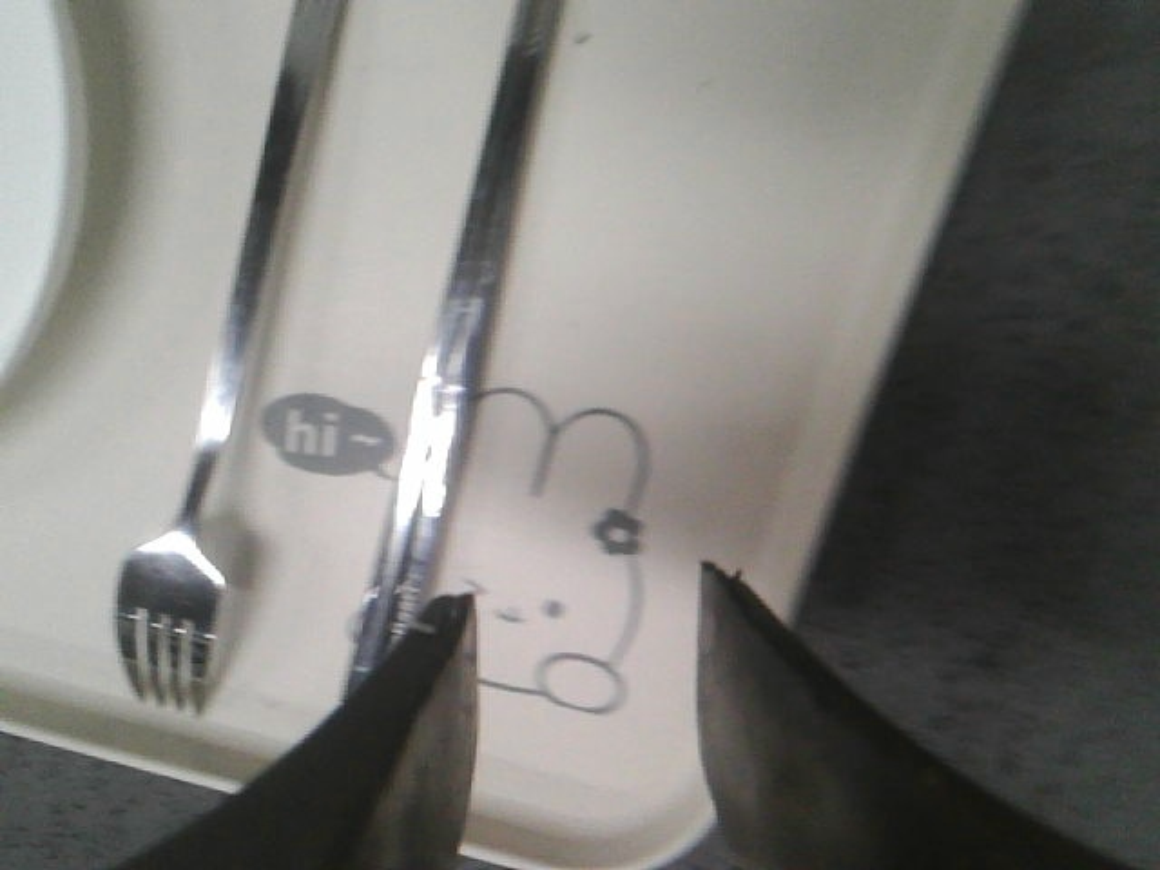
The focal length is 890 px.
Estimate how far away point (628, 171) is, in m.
0.193
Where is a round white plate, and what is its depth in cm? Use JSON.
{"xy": [42, 118], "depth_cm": 18.9}
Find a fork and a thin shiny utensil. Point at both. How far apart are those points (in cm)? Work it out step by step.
Fork: at (171, 589), depth ≈ 20.1 cm
Thin shiny utensil: at (454, 363), depth ≈ 20.3 cm
Gap across the image ≈ 8.1 cm
Depth gap = 20.3 - 20.1 = 0.2 cm
Total distance = sqrt(gap across the image^2 + depth gap^2) = sqrt(8.1^2 + 0.2^2) = 8.1 cm
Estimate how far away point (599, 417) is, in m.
0.202
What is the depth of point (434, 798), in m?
0.086
